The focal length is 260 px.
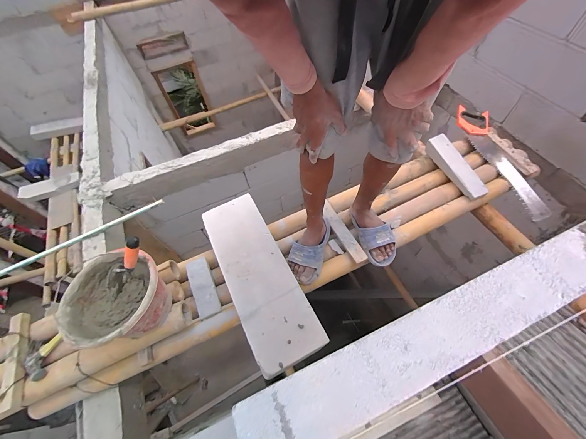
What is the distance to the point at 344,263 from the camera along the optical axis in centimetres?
89.1

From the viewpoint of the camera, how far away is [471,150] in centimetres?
107.4

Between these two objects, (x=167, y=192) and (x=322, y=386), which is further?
(x=167, y=192)

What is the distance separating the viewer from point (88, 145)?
1349mm

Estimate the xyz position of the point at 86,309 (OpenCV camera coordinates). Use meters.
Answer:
(-0.544, 0.237, 0.678)

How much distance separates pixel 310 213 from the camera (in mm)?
822

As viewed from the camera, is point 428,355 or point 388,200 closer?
point 428,355

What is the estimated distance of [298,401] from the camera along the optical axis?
0.968 feet

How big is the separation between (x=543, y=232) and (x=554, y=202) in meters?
0.171

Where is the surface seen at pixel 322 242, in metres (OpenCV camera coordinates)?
(0.104, 0.079, 0.906)

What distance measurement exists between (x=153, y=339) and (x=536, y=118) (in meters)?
1.803

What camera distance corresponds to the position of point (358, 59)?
1.475ft

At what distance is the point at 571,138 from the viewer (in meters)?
1.123

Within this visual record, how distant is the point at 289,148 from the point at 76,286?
3.813ft

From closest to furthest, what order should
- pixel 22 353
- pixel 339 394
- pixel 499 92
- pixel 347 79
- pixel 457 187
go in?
1. pixel 339 394
2. pixel 347 79
3. pixel 22 353
4. pixel 457 187
5. pixel 499 92

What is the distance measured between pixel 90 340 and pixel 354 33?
0.816 meters

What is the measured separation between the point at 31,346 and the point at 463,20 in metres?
1.199

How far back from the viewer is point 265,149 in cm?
144.0

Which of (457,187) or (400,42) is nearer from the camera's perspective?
(400,42)

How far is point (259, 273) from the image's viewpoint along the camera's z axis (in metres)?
0.823

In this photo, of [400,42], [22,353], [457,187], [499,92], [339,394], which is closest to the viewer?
[339,394]

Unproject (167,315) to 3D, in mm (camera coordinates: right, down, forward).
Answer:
(-358, 275, 737)

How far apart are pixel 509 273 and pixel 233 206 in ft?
2.660
